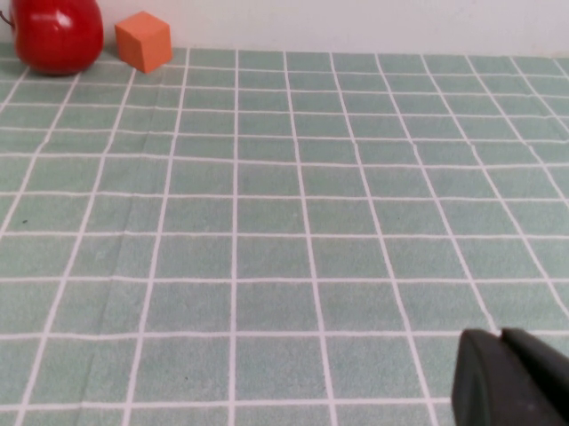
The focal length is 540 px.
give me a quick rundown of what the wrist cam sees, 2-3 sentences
A green tabletop or mat with a grid of pale lines fills most of the view, with a light wall or surface behind it. Two items sit near the back left: a shiny red rounded object and an orange block. A dark gripper part pokes in at the bottom right.

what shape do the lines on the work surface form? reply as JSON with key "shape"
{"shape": "grid"}

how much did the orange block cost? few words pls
Can't tell from the photo.

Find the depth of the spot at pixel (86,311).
~12 inches

